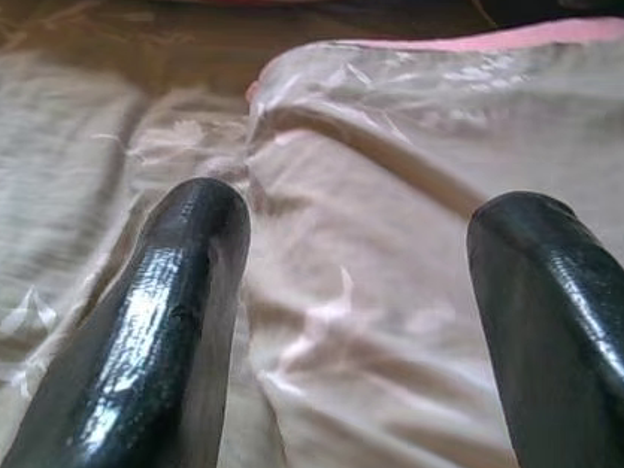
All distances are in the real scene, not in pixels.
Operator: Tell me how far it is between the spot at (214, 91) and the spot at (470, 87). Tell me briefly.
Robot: Around 257 mm, point to point.
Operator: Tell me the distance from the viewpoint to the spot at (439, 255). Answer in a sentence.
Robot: Its depth is about 357 mm.
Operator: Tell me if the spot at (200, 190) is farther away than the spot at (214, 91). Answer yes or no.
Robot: No.
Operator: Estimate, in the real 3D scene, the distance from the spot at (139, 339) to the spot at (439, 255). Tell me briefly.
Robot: Roughly 310 mm in a straight line.
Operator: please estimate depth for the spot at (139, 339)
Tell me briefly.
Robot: Depth: 62 mm.
